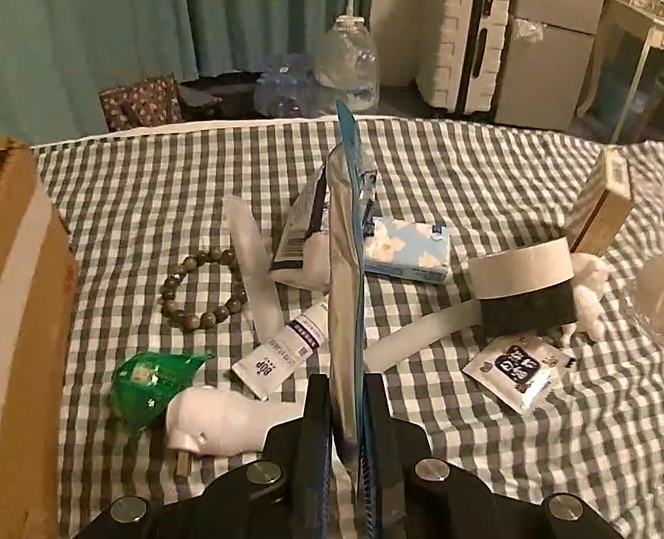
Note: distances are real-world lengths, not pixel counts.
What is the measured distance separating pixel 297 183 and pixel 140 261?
0.553ft

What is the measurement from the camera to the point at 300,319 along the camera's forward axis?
310 millimetres

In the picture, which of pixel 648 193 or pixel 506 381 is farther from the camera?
pixel 648 193

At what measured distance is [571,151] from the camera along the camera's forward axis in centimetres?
47.7

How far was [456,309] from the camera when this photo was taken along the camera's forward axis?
32.7 cm

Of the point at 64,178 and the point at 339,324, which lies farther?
the point at 64,178

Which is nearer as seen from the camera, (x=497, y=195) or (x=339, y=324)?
(x=339, y=324)

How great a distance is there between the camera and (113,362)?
29.5cm

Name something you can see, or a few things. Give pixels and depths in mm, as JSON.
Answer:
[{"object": "sachet", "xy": [514, 366], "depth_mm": 291}, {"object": "upright carton", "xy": [603, 203], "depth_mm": 290}, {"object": "blue tissue pack", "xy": [408, 253], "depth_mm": 341}, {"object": "blue blister pack", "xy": [346, 288], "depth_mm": 97}, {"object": "checked cloth", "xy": [606, 430], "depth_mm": 254}, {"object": "green packet", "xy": [149, 380], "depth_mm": 250}]

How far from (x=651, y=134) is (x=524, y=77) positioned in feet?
2.281

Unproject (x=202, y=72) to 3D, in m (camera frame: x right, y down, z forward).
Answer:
(-0.633, -0.959, 1.907)

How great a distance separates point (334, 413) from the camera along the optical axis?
3.96 inches

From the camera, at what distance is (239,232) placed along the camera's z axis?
377 millimetres

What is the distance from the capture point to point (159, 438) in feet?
0.846

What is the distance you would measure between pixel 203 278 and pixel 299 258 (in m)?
0.083

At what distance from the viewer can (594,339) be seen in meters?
0.300

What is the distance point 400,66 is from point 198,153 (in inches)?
67.42

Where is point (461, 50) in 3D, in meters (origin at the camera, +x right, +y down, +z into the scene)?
(0.485, -0.827, 1.446)
